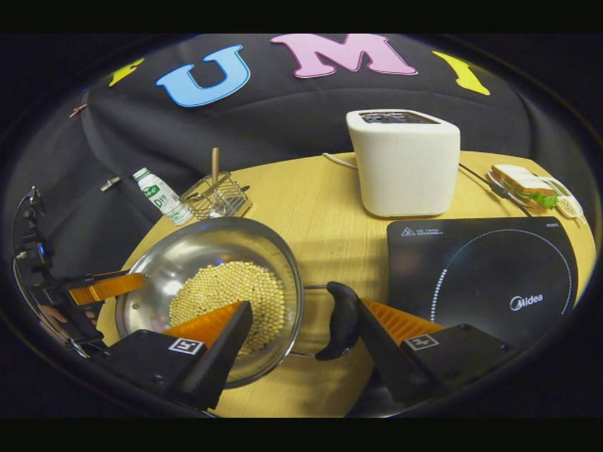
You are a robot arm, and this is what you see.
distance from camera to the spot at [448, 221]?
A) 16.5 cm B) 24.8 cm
A
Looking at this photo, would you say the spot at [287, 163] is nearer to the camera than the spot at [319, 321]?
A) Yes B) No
B
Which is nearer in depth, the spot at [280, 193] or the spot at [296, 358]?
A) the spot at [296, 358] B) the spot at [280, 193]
A
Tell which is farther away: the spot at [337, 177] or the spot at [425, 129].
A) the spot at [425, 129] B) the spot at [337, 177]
B
